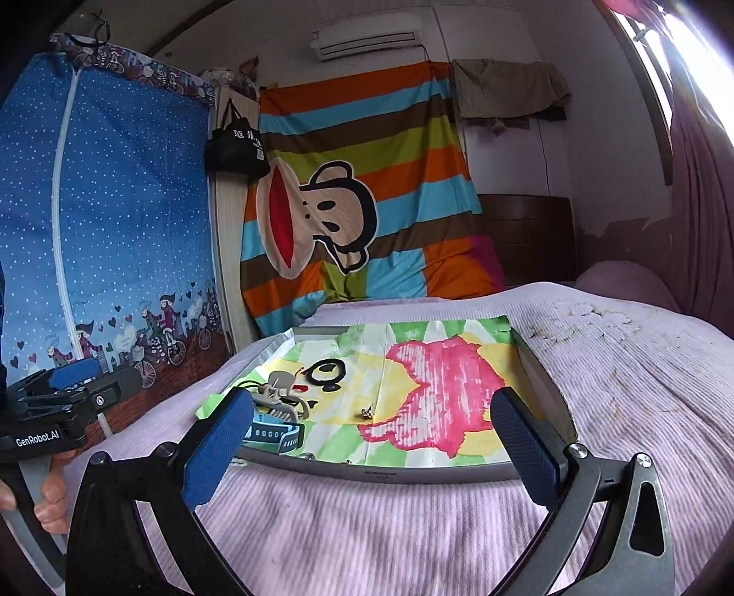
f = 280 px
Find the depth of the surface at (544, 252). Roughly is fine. Roughly 56 inches from the viewpoint.
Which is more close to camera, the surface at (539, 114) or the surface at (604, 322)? The surface at (604, 322) is nearer the lens.
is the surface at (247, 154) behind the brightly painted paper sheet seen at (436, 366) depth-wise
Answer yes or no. yes
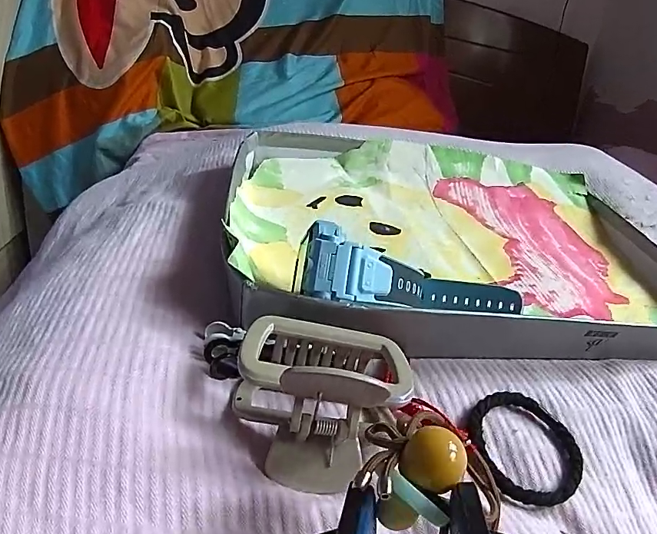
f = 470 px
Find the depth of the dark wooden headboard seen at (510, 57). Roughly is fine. Roughly 62 inches from the viewpoint.
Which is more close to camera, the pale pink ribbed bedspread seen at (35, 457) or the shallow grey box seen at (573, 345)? The pale pink ribbed bedspread is nearer the lens.
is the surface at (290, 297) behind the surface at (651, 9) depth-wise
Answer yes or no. no
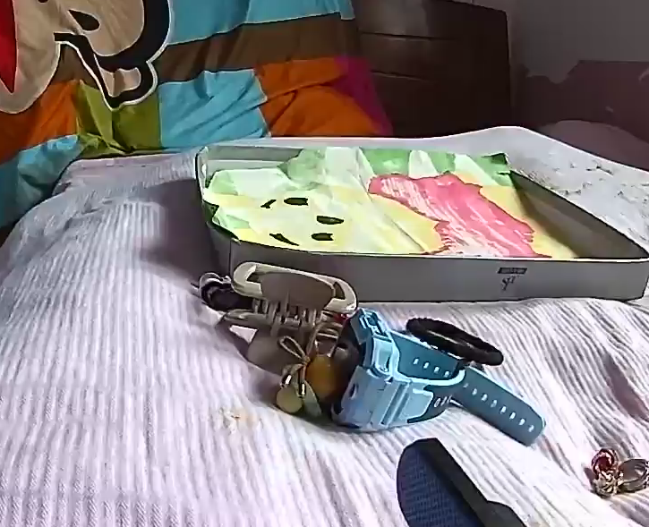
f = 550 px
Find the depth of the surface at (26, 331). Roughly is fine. Roughly 8 inches from the viewpoint.
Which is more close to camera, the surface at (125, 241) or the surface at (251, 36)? The surface at (125, 241) is nearer the lens.
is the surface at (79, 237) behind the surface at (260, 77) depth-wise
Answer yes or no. no
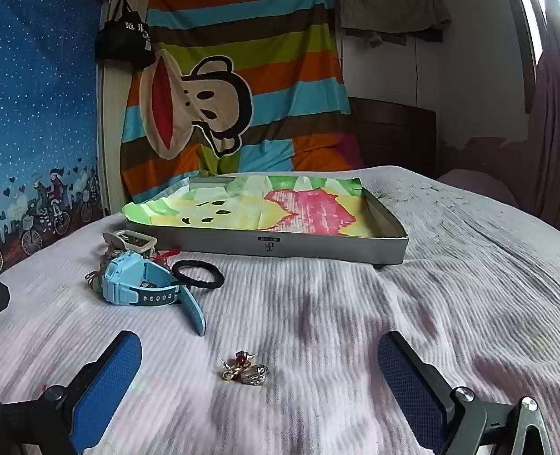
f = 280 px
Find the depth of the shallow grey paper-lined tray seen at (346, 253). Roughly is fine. Roughly 12 inches from the viewpoint.
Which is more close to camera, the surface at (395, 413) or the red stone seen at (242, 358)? The surface at (395, 413) is nearer the lens.
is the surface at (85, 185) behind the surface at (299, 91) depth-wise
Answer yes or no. no
